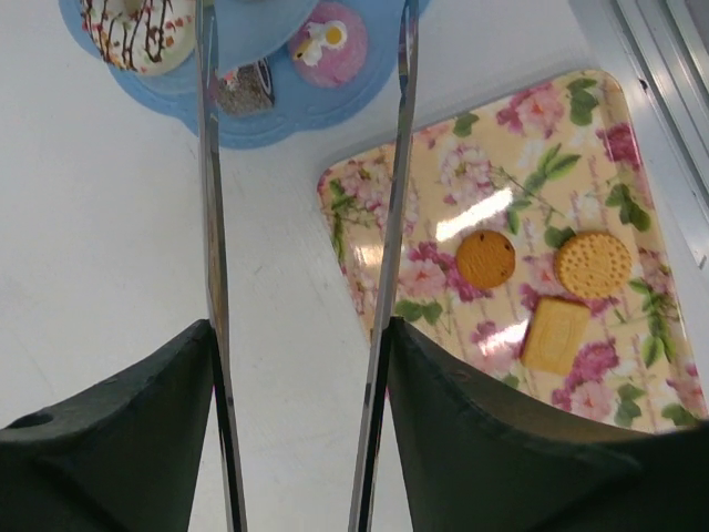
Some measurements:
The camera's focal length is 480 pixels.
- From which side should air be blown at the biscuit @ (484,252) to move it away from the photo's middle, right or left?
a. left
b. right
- a
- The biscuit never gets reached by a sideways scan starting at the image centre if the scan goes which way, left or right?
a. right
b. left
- b
